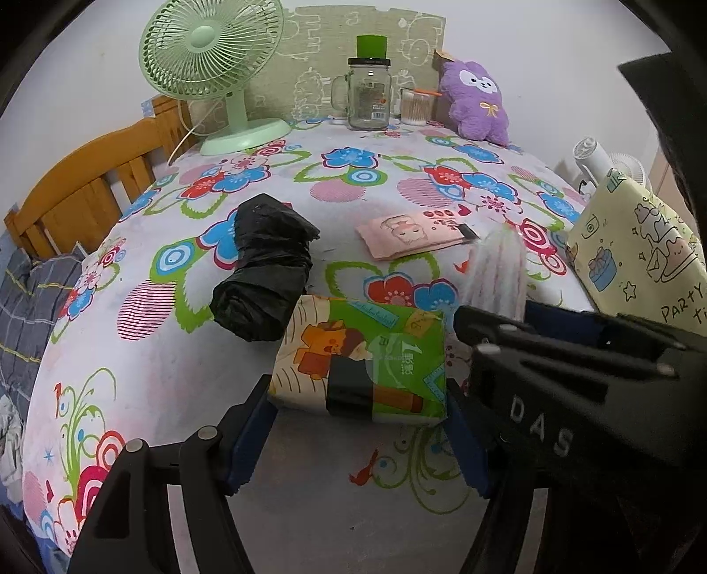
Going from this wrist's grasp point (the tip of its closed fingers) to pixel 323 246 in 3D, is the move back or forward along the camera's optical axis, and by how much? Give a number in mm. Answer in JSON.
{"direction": "forward", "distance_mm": 58}

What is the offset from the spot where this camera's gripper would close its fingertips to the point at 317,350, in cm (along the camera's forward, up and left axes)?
(-2.0, 1.7, 1.6)

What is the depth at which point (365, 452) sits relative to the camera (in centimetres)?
10.5

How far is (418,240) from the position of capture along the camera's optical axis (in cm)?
18.2

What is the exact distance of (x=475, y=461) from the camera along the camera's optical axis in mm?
66

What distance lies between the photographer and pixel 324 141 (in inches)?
14.04

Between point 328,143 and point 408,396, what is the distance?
1.233 ft

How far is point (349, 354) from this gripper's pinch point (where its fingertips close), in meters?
0.027

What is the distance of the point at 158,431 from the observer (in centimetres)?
10.3

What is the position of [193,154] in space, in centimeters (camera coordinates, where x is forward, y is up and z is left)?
(37.6, 28.4, 30.0)

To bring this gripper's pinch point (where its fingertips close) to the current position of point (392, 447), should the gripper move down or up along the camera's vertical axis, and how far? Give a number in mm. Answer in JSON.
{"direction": "down", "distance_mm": 25}

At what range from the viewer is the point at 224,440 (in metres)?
0.070

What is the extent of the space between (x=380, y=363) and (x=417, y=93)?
52.8cm

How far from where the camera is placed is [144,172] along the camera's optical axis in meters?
0.440

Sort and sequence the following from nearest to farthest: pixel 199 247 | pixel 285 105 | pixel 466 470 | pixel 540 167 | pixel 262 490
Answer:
pixel 466 470 < pixel 262 490 < pixel 199 247 < pixel 540 167 < pixel 285 105

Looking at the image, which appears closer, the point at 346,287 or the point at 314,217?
the point at 346,287

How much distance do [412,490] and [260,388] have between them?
76 mm

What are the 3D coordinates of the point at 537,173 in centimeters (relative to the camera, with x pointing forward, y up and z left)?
(33.3, 22.2, -29.9)

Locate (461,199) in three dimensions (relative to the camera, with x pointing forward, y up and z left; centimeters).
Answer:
(24.2, 10.9, -10.5)

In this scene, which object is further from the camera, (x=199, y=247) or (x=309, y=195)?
(x=309, y=195)

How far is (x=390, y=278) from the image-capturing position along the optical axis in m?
0.168

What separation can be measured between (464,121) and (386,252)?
0.428 meters

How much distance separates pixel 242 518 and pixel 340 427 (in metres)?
0.063

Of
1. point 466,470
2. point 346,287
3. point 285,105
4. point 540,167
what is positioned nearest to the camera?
point 466,470

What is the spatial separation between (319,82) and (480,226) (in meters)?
0.483

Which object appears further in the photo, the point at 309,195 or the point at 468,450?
the point at 309,195

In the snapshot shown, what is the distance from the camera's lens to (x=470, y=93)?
0.365 metres
